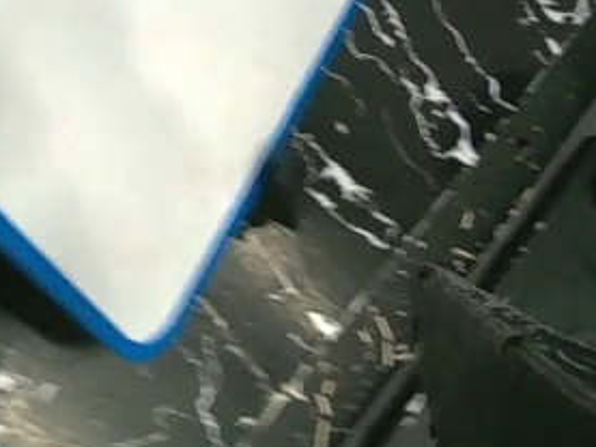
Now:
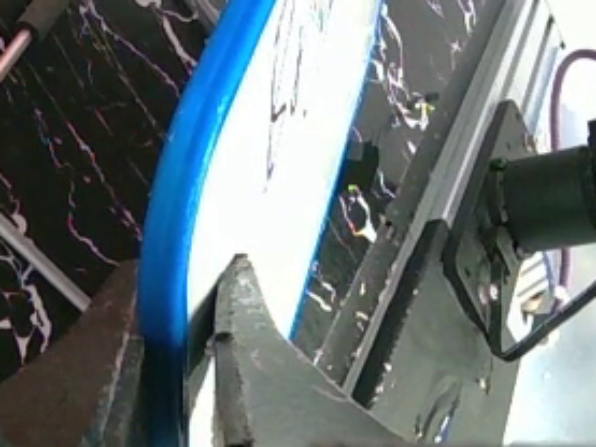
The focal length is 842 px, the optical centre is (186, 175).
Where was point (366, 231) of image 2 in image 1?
[460, 152]
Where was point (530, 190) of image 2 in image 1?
out of view
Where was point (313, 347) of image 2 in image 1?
[351, 289]
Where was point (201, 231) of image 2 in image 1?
moved
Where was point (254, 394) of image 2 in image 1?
moved
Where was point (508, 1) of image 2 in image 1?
out of view
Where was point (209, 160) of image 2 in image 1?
moved
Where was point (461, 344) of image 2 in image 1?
out of view
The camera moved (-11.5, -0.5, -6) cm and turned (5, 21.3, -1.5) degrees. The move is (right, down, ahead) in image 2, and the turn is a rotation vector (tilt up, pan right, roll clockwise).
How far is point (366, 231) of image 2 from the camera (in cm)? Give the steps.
Match in image 1: (460, 152)
Lens distortion: small
Without the rotation = (460, 152) rotated by (-5, -21.3, 1.5) degrees = (137, 229)
Disparity in x = 137 − 366 = -229 px
Pixels from centre = 137 − 186 = -49 px
Depth = (focal length × move right − pixels from centre × move ahead) ÷ disparity = (842 × (-11.5) − (-49) × (-6)) ÷ (-229) = (-9683 − 294) ÷ (-229) = -9977 ÷ (-229) = 43.6 cm
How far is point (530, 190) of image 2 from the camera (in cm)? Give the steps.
Match in image 1: out of view, so can't triangulate
Depth ≈ 52.9 cm
